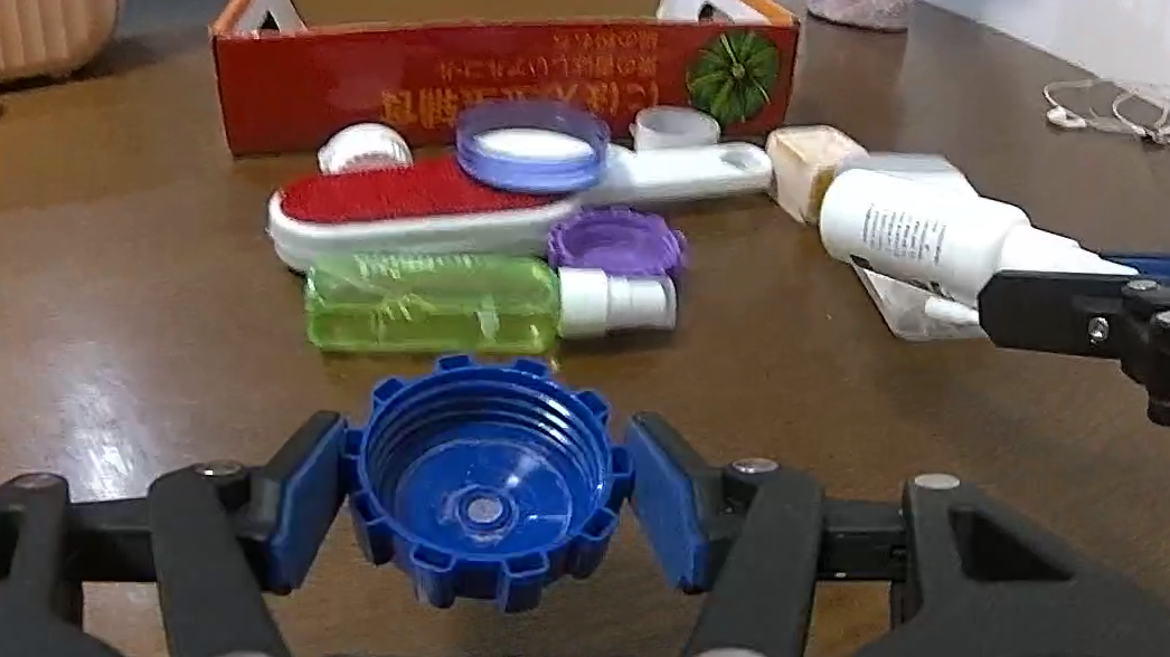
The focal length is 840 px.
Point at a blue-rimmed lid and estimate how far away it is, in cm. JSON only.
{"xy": [540, 148], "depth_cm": 35.6}
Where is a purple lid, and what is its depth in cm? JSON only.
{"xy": [621, 243], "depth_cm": 32.6}
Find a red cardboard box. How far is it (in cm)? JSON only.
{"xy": [323, 46], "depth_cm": 41.8}
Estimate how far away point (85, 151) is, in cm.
46.8
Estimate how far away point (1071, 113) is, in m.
0.54
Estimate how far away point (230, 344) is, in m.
0.30
